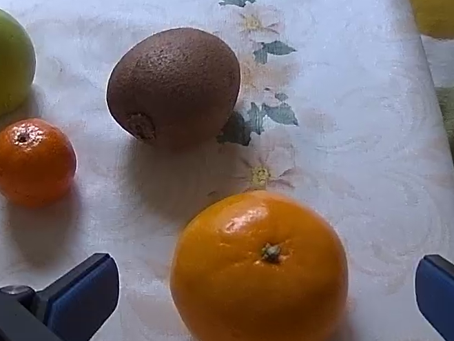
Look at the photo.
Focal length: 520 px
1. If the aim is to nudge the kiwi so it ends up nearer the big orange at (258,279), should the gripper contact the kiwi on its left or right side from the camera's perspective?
Left.
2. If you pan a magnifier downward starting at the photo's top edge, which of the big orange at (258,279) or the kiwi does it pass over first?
The kiwi.
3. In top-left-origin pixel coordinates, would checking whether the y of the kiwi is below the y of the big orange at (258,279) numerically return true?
Yes.
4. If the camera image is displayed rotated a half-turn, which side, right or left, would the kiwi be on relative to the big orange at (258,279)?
Right.
